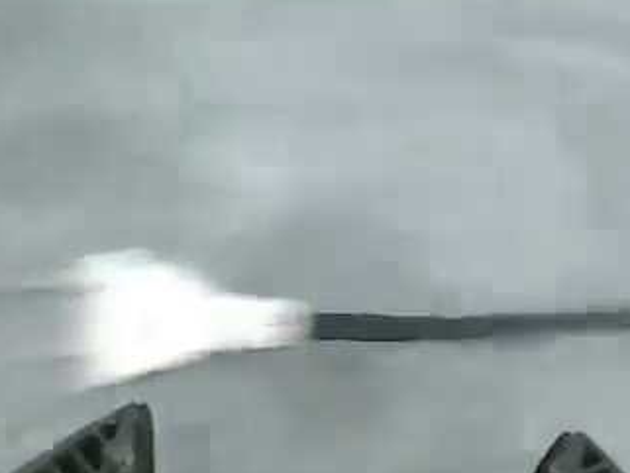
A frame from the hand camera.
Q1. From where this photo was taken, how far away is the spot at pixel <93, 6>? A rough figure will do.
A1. 0.18 m

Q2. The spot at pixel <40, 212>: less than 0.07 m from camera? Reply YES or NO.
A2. NO

